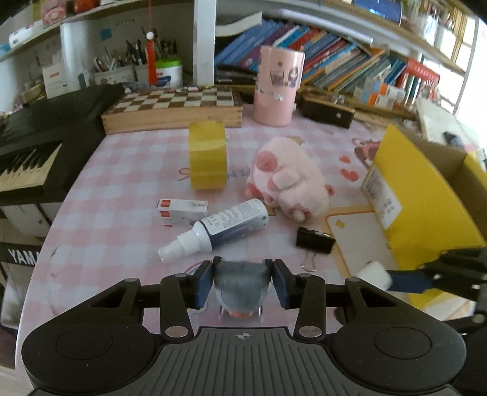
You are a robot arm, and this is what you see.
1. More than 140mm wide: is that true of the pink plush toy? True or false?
false
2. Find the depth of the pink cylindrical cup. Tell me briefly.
Depth: 367mm.
